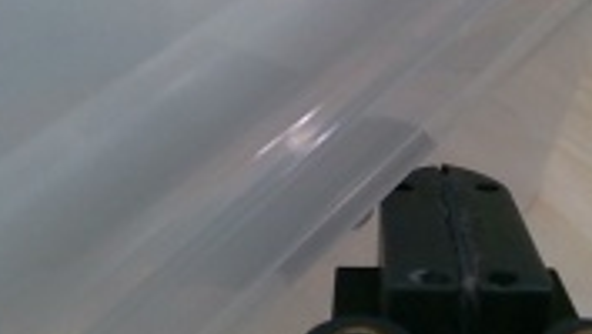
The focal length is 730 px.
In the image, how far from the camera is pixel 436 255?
0.082 m

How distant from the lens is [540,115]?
20.3cm

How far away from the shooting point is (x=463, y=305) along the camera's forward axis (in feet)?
0.248

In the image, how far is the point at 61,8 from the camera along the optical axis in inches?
8.85
